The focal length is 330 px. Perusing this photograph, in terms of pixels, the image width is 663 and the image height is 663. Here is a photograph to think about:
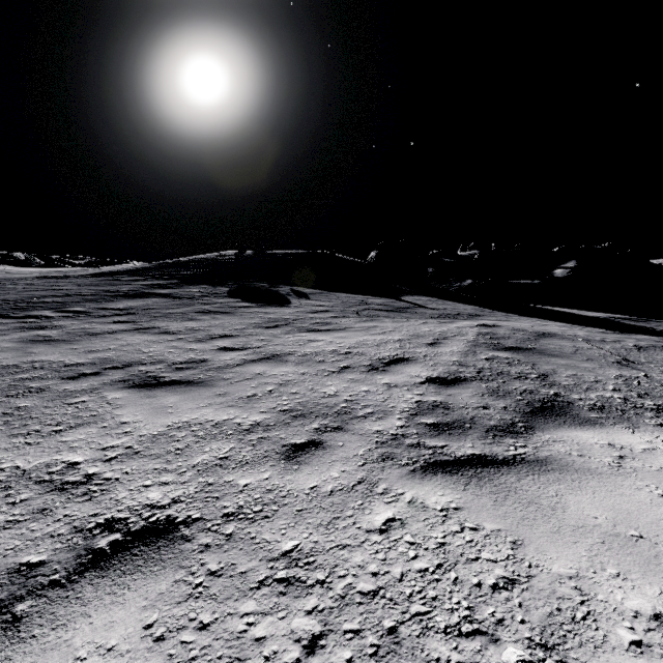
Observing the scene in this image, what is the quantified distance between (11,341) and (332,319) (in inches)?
281

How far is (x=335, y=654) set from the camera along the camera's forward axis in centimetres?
129

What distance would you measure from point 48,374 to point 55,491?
3.51 m

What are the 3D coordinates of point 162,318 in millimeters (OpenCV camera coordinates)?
(-4698, -359, 9195)

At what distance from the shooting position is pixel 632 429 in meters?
3.22

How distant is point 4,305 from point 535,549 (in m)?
13.9

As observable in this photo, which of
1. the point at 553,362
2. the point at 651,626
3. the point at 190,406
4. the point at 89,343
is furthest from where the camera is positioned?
the point at 89,343

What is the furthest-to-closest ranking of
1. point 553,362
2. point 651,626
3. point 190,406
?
point 553,362 > point 190,406 > point 651,626

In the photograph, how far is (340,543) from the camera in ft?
6.03

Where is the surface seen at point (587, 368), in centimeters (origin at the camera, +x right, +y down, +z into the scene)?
(392, 56, 507)

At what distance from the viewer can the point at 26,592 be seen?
1624 mm

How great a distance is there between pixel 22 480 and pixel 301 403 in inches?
95.9

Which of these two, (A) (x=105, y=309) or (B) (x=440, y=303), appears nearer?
(A) (x=105, y=309)

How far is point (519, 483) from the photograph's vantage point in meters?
2.23

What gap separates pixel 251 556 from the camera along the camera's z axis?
179 centimetres

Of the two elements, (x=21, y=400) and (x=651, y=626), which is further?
(x=21, y=400)

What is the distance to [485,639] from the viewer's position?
4.25 ft

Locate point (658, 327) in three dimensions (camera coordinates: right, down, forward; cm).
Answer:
(1206, -13, 1223)

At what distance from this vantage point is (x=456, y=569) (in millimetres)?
1616

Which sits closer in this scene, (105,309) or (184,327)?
(184,327)

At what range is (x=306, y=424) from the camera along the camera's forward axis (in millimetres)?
3348

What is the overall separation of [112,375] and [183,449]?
2959mm

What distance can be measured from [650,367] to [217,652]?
673 centimetres
